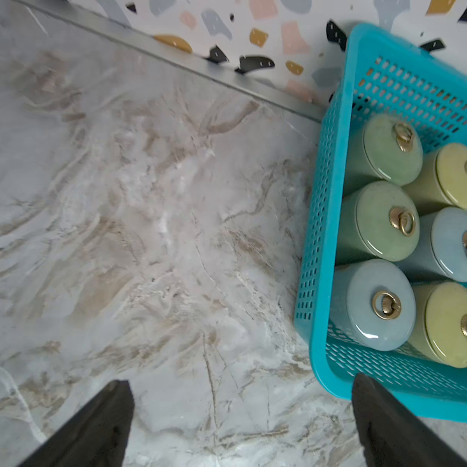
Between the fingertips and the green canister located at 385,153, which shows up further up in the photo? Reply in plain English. In the photo, the green canister located at 385,153 appears further up.
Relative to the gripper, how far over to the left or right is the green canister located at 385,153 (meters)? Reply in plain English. Lining my fingers up with the green canister located at 385,153 takes a sideways move of 0.150m to the right.
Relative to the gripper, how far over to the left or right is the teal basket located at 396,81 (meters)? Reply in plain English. Lining my fingers up with the teal basket located at 396,81 takes a sideways move of 0.185m to the right.
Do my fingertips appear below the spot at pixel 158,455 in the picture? No.
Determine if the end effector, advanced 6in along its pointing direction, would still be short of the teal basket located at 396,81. Yes
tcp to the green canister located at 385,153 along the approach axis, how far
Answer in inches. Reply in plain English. The approach-axis offset between the TCP and the green canister located at 385,153 is 8.7in.
